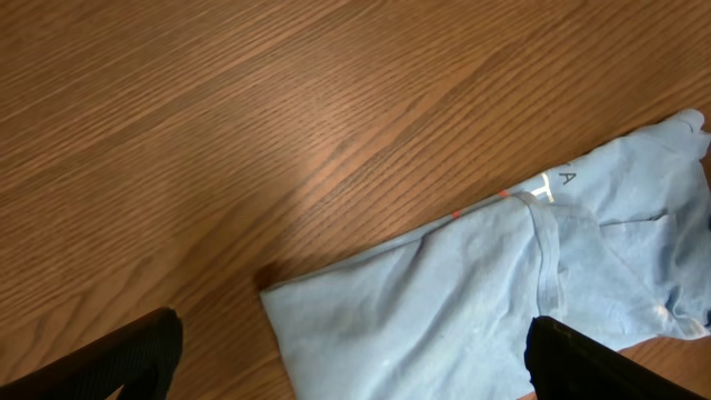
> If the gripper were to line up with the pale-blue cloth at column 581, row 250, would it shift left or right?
Right.
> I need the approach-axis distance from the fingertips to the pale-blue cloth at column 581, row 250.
19 cm from the fingertips.
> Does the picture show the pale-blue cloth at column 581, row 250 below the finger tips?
No.
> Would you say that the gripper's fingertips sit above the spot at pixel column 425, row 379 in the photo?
Yes.
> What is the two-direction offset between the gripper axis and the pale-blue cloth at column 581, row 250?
Go 20 cm to the right and 10 cm down.
